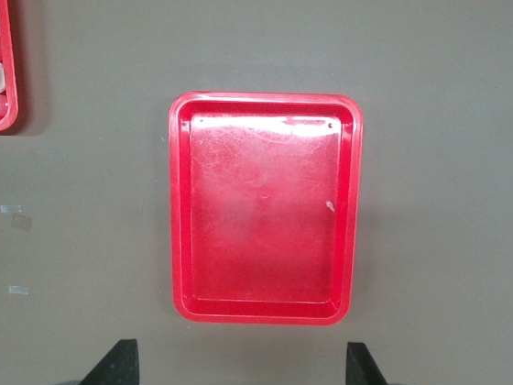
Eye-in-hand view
planar fingertip move to the tray at <264, 164>: Right 0.006 meters and up 0.101 meters.
the tray at <264, 164> along-axis offset from fingertips: 0.369 meters.
